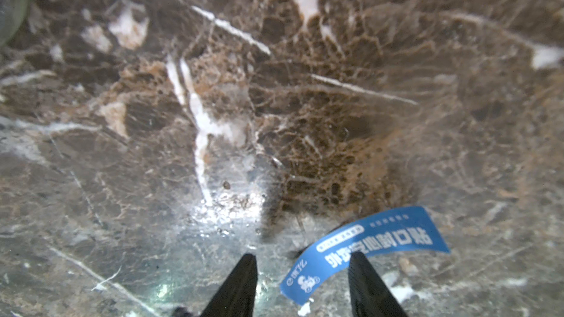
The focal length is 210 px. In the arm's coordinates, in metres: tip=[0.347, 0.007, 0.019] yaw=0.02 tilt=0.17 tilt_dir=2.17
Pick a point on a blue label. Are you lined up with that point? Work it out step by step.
Blue label: pixel (401, 229)
Spot straight below the gripper: (305, 249)
Gap right in the picture ≈ 0.039 m
Gap up in the picture ≈ 0.021 m
Picture right, in the arm's axes = (cos(yaw), sin(yaw)) = (cos(0.02), sin(0.02)) = (1.000, 0.020)
Picture up, in the arm's axes = (-sin(yaw), cos(yaw)) = (-0.020, 1.000)
Move = gap right × picture right + gap up × picture up = 0.039 × (1.000, 0.020) + 0.021 × (-0.020, 1.000) = (0.039, 0.022) m
Goal = tip + move = (0.347, 0.007) + (0.039, 0.022) = (0.386, 0.029) m
Distance to move = √(0.039² + 0.022²) = 0.045 m
Lined up (within 0.02 m)? 0.045 ≥ 0.02, so no
